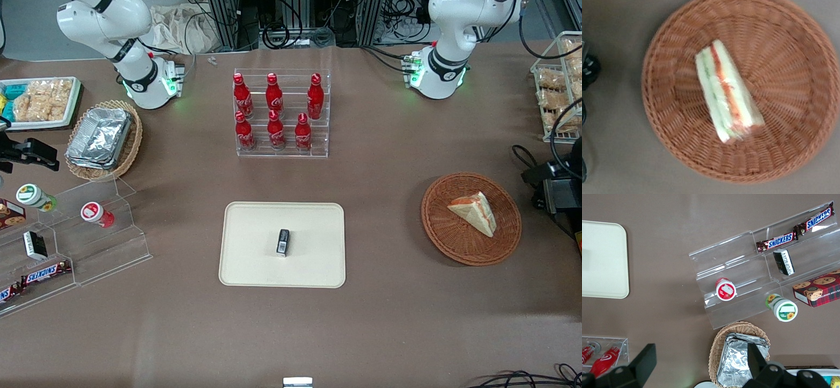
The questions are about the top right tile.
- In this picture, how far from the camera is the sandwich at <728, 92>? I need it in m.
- about 0.457 m
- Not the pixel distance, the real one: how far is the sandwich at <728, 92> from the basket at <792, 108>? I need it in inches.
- about 5.0 in
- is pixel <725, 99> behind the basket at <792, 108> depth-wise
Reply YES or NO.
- NO
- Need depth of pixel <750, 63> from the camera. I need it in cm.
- about 52.4 cm
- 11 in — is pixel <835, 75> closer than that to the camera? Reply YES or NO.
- NO
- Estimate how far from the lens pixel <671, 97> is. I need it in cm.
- about 55.1 cm
